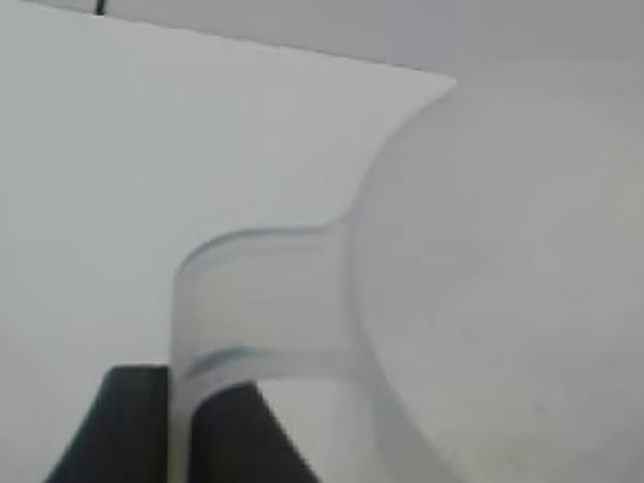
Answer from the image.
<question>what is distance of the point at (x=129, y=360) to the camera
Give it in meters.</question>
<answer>About 0.323 meters.</answer>
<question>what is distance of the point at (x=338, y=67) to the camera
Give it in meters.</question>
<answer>About 0.448 meters.</answer>
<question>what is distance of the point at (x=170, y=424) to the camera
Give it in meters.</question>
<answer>About 0.104 meters.</answer>
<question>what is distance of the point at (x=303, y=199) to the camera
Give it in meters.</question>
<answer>About 0.391 meters.</answer>
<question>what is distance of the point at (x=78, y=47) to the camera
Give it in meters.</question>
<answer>About 0.411 meters.</answer>
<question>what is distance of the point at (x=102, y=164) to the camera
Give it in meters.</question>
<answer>About 0.374 meters.</answer>
